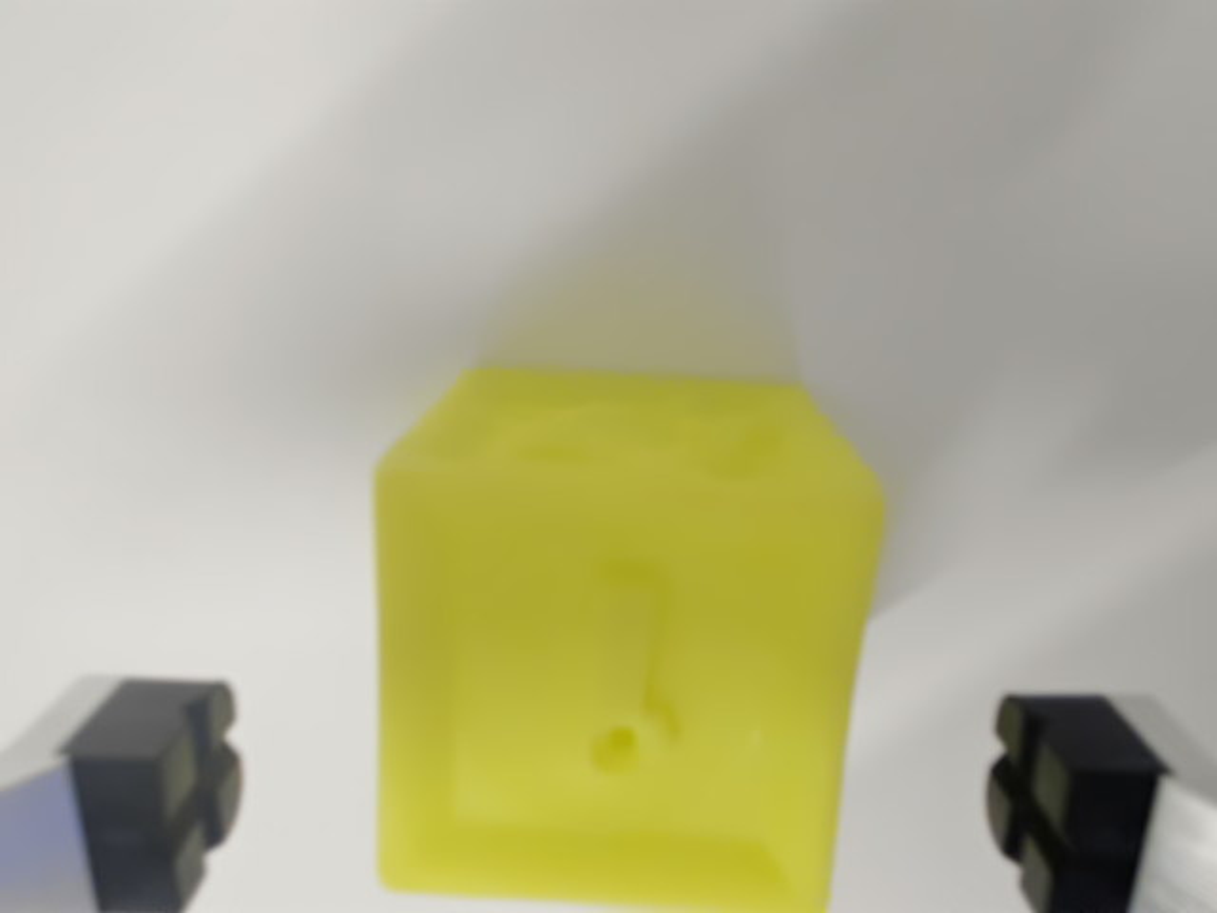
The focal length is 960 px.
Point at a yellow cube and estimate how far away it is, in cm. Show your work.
Location: (628, 560)
Edge pixels: (380, 625), (856, 653)
Size in the image = sqrt((856 - 380)**2 + (653 - 625)**2) = 477 px
Real size ~ 5.3 cm
Distance from the camera = focal length * real size / size in the image = 960 * 5.3 / 477 = 10.7 cm
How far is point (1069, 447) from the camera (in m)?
0.16
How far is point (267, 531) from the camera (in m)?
0.16
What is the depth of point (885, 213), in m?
0.15
